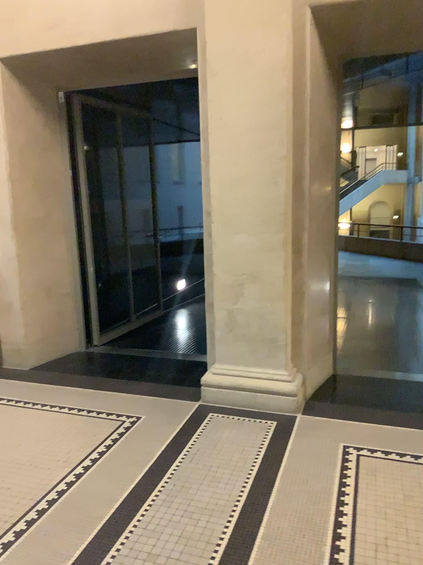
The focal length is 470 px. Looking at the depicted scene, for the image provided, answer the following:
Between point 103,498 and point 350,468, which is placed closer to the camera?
point 103,498

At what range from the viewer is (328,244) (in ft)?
11.6

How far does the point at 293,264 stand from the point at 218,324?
70cm

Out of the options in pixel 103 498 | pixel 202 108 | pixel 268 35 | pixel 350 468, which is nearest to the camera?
pixel 103 498

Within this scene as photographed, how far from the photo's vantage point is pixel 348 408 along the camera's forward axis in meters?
3.31

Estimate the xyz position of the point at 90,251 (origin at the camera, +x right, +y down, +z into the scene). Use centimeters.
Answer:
(-120, -25, 468)

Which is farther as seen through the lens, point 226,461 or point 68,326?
point 68,326

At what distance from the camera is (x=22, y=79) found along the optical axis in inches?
158

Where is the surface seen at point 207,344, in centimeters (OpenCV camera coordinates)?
(-3, 51, 355)

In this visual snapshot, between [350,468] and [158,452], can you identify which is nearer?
[350,468]

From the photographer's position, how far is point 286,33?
300 cm

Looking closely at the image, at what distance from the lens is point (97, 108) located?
4.58 m

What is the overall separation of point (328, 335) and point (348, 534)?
1835 mm

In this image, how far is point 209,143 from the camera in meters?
3.24

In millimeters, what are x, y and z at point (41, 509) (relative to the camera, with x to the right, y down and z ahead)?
(-831, 1148, 2309)

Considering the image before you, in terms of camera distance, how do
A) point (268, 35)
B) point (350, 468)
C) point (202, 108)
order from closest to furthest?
point (350, 468) < point (268, 35) < point (202, 108)

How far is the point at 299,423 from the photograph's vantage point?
310 cm

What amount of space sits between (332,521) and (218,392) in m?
1.39

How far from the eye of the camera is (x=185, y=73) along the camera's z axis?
12.9 feet

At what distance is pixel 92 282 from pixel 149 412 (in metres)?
1.84

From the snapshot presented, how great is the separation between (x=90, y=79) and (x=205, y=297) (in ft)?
7.31

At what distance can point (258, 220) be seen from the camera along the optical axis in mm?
3229

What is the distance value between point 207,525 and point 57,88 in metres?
3.80
